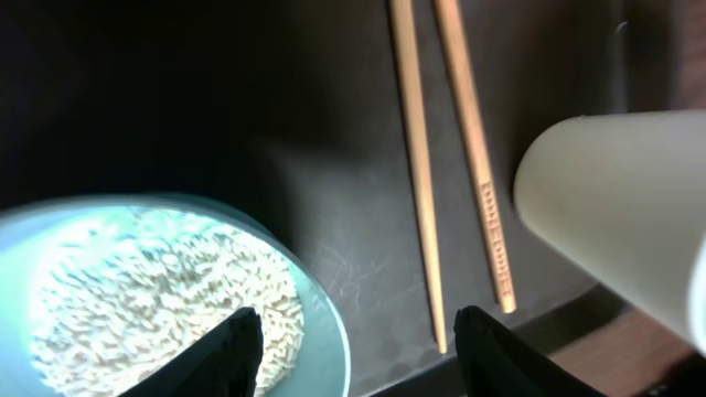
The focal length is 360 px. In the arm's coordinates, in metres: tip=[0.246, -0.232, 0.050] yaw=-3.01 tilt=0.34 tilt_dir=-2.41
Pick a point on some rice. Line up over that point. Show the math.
Rice: at (130, 302)
Going straight down, the gripper lands at: (314, 243)
Offset right in the image ~ -0.067 m
Offset up in the image ~ -0.012 m
Image right, in the arm's axes = (cos(yaw), sin(yaw)) = (cos(-3.01), sin(-3.01)) = (-0.991, -0.131)
Image up, in the arm's axes = (-sin(yaw), cos(yaw)) = (0.131, -0.991)
Move = offset right * image right + offset up * image up = -0.067 * (-0.991, -0.131) + (-0.012) * (0.131, -0.991) = (0.065, 0.021) m
Goal = tip + move = (0.246, -0.232) + (0.065, 0.021) = (0.311, -0.211) m
Length of the move = sqrt(0.065**2 + 0.021**2) = 0.068 m
Lined up before the move (within 0.02 m)? 0.068 >= 0.02, so no
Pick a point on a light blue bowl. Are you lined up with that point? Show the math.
Light blue bowl: at (33, 224)
Going straight down, the gripper lands at: (314, 243)
Offset right in the image ~ -0.089 m
Offset up in the image ~ 0.020 m
Image right, in the arm's axes = (cos(yaw), sin(yaw)) = (cos(-3.01), sin(-3.01)) = (-0.991, -0.131)
Image up, in the arm's axes = (-sin(yaw), cos(yaw)) = (0.131, -0.991)
Move = offset right * image right + offset up * image up = -0.089 * (-0.991, -0.131) + 0.020 * (0.131, -0.991) = (0.091, -0.008) m
Goal = tip + move = (0.246, -0.232) + (0.091, -0.008) = (0.337, -0.240) m
Length of the move = sqrt(0.091**2 + (-0.008)**2) = 0.091 m
Lined up (within 0.02 m)? 0.091 >= 0.02, so no
